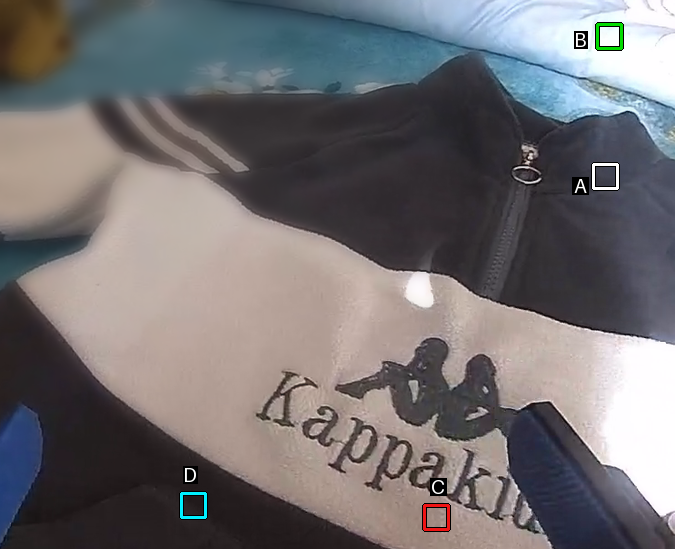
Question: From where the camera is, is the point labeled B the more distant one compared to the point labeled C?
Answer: Yes

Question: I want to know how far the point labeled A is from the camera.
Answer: Around 29.6 centimetres

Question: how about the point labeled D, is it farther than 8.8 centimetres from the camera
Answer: Yes

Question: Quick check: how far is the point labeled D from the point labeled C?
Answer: Around 8.4 centimetres

